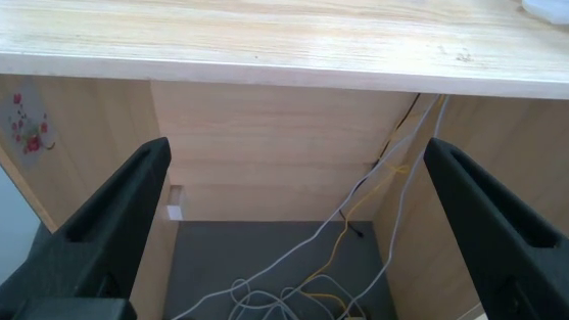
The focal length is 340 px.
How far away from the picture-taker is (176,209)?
1.026 meters

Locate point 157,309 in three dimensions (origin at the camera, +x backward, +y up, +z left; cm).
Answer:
(-95.7, -42.1, 35.7)

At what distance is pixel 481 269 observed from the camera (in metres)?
0.103

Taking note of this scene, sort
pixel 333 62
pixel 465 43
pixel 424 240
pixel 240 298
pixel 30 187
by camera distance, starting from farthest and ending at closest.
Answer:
pixel 240 298
pixel 424 240
pixel 30 187
pixel 465 43
pixel 333 62

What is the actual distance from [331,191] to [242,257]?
1.236 feet

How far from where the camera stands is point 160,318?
0.999 metres

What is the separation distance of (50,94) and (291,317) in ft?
3.024

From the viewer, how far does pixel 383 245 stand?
1213 mm

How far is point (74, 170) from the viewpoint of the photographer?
45.4 centimetres

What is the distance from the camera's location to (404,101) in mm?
915

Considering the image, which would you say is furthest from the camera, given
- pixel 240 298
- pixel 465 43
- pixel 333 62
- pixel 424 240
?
pixel 240 298

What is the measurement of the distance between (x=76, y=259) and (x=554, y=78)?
0.351 m

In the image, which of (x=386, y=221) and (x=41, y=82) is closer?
(x=41, y=82)

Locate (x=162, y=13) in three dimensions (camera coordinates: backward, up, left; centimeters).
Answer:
(-29.3, 12.6, 10.5)

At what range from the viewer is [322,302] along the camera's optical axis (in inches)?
43.50

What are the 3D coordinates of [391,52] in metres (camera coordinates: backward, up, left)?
(-0.283, 0.088, -0.088)

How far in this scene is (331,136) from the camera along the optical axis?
3.261 feet

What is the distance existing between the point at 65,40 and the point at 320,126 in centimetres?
76.6

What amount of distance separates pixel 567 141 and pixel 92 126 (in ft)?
2.488

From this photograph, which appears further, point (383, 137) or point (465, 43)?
point (383, 137)

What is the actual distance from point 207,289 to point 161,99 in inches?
24.19

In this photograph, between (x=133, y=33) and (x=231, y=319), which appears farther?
(x=231, y=319)

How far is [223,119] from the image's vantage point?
91.8 centimetres
